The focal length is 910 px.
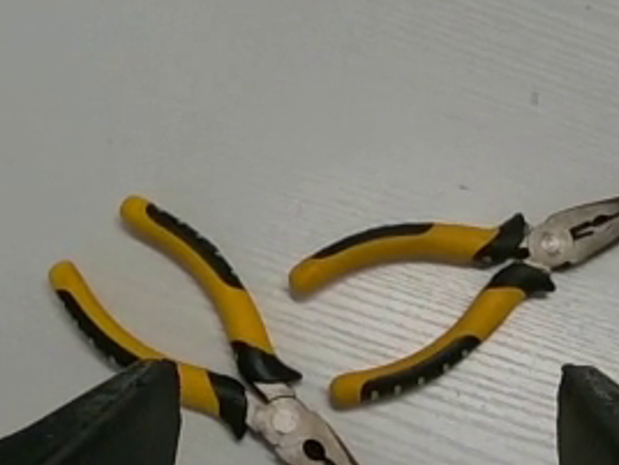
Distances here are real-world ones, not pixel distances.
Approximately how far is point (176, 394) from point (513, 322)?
22.6 centimetres

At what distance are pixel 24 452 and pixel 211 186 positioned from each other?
274 mm

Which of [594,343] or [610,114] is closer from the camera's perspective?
[594,343]

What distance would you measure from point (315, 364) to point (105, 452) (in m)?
0.24

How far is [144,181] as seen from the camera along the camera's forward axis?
14.84 inches

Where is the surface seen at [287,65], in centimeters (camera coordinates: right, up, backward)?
(-0.8, 7.0, -39.1)

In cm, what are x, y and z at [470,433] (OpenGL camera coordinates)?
(6.2, -7.8, -34.3)

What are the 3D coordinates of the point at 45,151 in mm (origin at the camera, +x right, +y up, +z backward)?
(-106, 32, -382)

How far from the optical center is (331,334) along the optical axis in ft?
1.17

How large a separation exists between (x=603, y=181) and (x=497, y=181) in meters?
0.04

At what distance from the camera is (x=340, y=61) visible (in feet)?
1.28

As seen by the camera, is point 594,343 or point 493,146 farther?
point 493,146

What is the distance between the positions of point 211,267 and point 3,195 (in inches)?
3.63

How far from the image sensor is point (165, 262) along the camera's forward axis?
1.202ft

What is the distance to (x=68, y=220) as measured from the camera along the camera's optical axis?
0.37m

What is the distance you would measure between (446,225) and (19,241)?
16.9 centimetres

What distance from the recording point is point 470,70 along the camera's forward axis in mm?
390

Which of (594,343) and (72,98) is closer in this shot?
(594,343)

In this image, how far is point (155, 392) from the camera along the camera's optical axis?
140mm

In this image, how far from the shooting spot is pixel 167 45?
395mm

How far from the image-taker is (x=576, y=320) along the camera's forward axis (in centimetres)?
35.5
